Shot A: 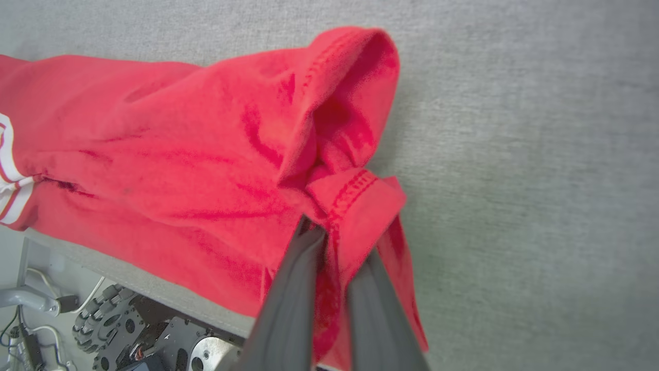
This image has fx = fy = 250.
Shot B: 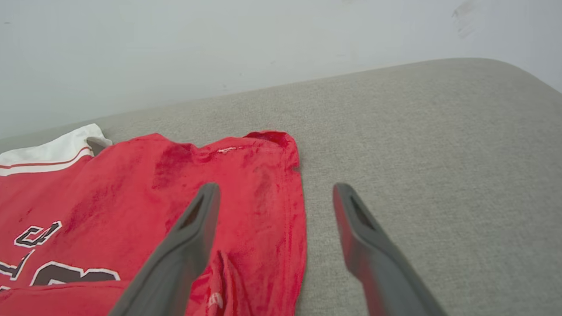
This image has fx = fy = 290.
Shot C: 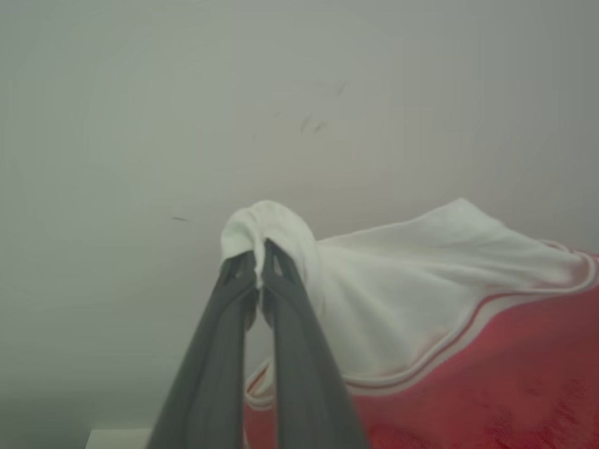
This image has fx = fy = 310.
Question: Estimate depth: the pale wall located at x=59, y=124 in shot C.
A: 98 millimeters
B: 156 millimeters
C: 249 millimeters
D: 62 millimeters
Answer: C

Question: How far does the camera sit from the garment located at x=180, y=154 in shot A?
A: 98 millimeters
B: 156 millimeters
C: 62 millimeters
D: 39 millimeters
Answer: B

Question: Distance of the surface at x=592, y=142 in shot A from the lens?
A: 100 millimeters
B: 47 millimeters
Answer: A

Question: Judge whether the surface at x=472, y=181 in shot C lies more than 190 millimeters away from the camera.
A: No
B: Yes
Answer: B

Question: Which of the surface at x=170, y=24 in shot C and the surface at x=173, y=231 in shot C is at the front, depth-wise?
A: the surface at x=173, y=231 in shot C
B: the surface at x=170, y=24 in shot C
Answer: B

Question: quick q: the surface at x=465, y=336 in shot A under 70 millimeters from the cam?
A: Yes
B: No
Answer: B

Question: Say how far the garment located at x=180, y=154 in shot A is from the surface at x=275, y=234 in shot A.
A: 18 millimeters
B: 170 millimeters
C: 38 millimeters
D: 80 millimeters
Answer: D

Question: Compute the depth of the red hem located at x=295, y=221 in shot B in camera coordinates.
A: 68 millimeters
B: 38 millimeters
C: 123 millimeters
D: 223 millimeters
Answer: D

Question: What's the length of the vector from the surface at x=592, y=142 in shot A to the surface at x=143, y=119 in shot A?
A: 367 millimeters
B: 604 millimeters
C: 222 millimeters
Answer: C

